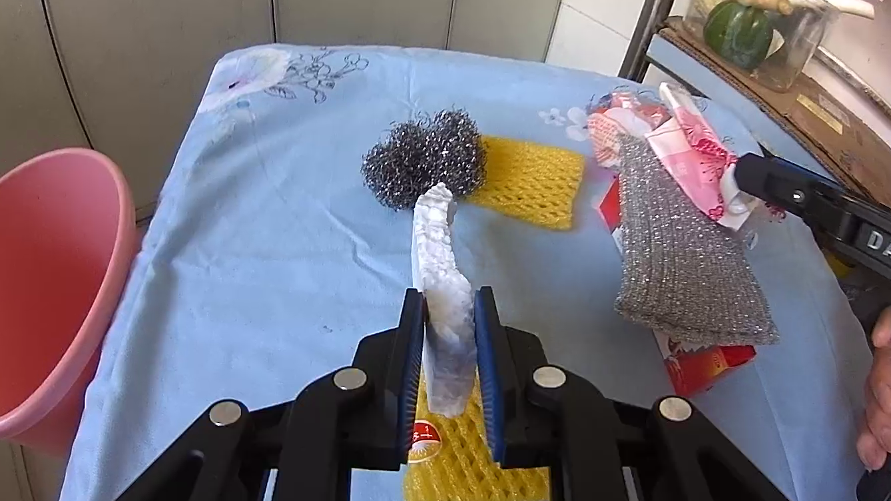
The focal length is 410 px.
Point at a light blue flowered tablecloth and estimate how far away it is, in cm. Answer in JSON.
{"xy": [268, 226], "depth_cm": 21.5}
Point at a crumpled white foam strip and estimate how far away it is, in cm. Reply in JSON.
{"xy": [442, 279], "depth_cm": 13.3}
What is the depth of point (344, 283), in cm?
20.0
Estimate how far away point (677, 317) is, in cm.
15.7
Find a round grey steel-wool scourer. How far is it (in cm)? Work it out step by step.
Position in the image: (424, 165)
Edges: (362, 171), (484, 148)
Size in pixels = √((484 - 362)² + (171 - 148)²) = 124 px
Actual size ≈ 6.6 cm
Depth = focal length × actual size / size in pixels = 410 × 6.6 / 124 = 21.8 cm
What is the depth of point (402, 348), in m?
0.089
